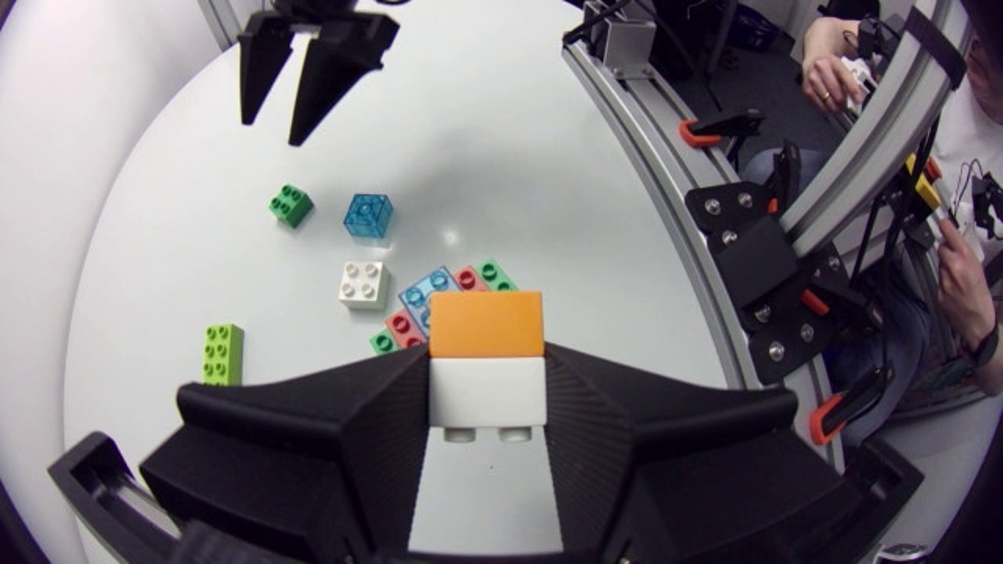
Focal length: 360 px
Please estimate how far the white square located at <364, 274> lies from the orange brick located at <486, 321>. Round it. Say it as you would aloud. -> eighteen centimetres
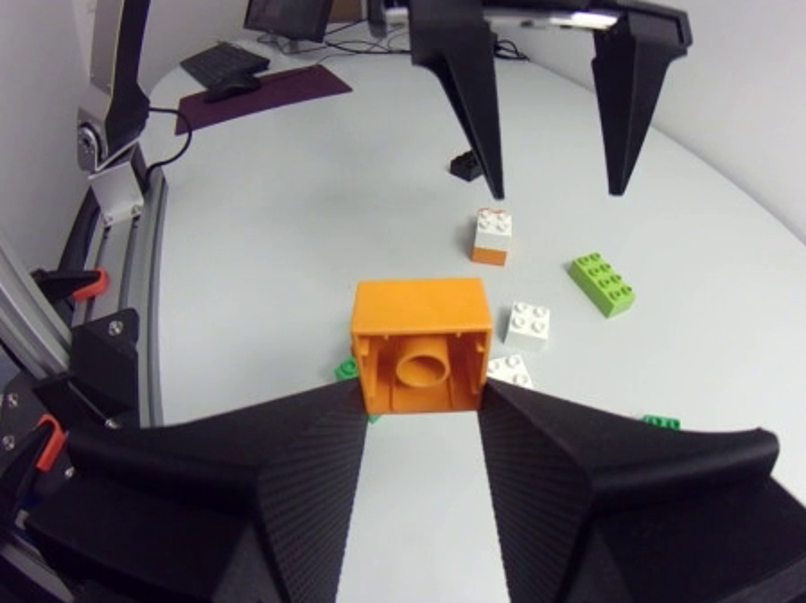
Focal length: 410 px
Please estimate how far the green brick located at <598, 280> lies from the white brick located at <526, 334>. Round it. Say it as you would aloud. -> ten centimetres
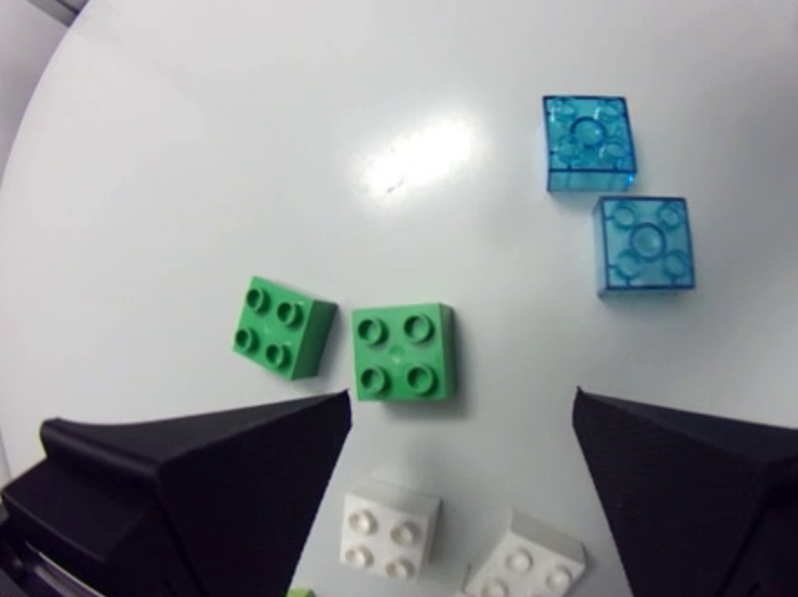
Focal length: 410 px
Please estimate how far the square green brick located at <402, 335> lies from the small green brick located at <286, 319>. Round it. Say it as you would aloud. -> five centimetres
